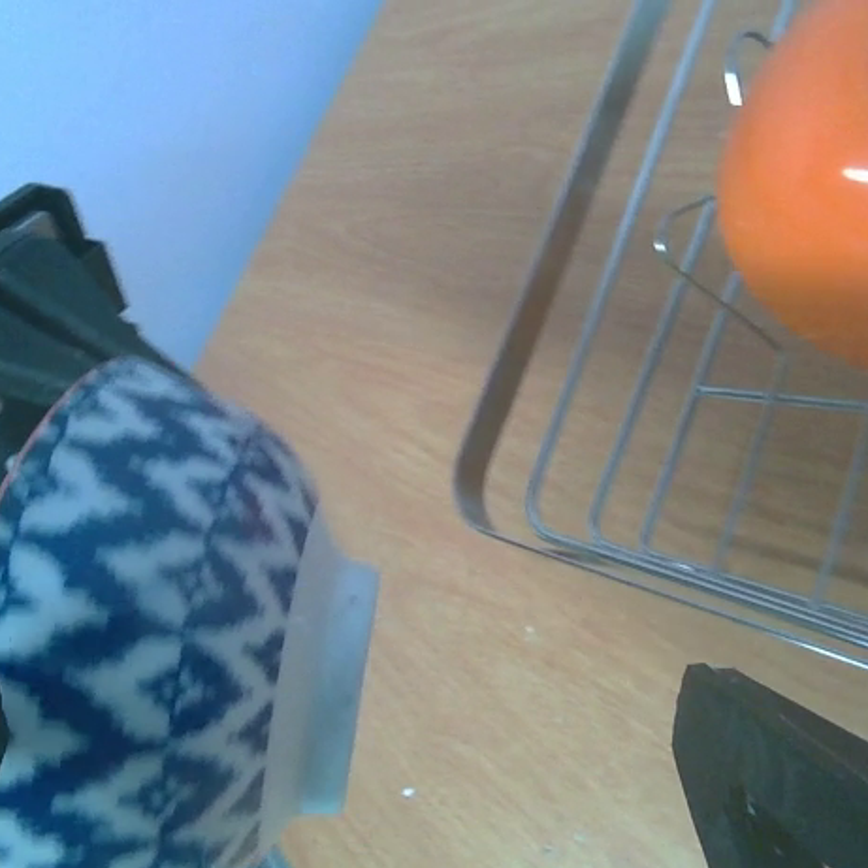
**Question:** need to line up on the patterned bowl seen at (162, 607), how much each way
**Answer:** 26 millimeters left, then 5 millimeters up

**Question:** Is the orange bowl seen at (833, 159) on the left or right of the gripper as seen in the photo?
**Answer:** Right

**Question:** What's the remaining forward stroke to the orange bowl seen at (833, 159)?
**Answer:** 107 millimeters

